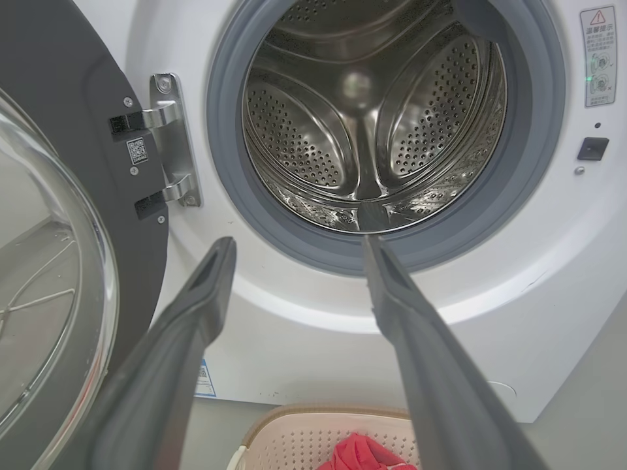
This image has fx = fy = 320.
The depth of pixel x=4, y=447 is 8.3 inches.
Of pixel x=268, y=283 and pixel x=100, y=49, the one sitting further away is pixel x=268, y=283.
In this image, the depth of pixel x=202, y=241 is roughly 15.6 inches.
Comparing pixel x=372, y=104 and pixel x=1, y=284, the more distant object is pixel x=372, y=104.
